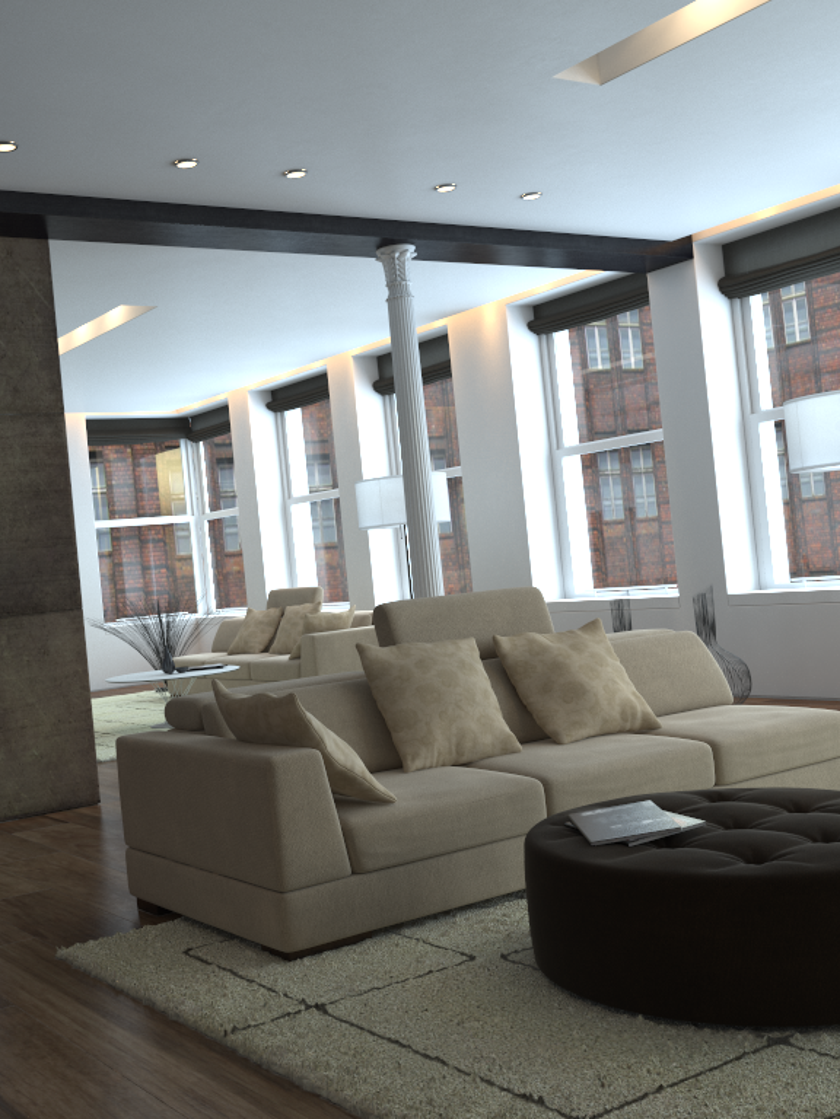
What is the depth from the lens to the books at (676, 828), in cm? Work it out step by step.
Opposite edges: (565, 823), (707, 824)
Real span across the line of sight ≈ 36.0 cm
Span in the image = √((707 - 565)² + (824 - 823)²) = 142 px
Focal length ≈ 1290 px
Depth = focal length · real span / span in the image = 1290 · 36.0 / 142 = 327.0 cm
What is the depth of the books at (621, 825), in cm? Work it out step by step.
Opposite edges: (568, 822), (689, 824)
Real span across the line of sight ≈ 30.4 cm
Span in the image = √((689 - 568)² + (824 - 822)²) = 121 px
Depth = focal length · real span / span in the image = 1290 · 30.4 / 121 = 324.1 cm
